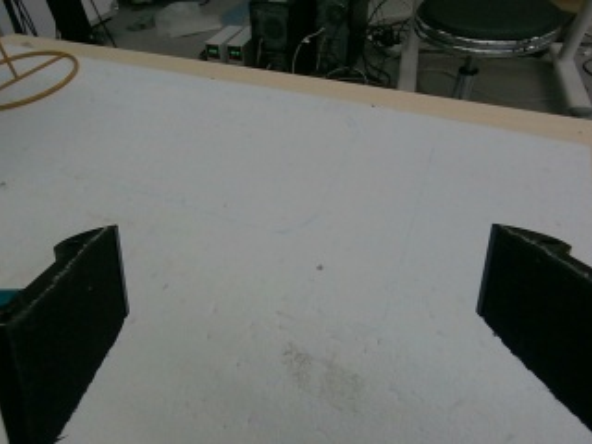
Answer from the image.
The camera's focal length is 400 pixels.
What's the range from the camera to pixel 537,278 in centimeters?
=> Around 8.2 cm
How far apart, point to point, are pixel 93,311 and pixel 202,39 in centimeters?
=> Around 232.1 cm
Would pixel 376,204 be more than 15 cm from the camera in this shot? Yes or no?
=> Yes
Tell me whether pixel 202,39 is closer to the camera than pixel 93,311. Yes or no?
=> No
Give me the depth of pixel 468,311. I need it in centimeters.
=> Around 26.2 cm
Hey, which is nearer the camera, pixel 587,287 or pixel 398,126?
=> Pixel 587,287
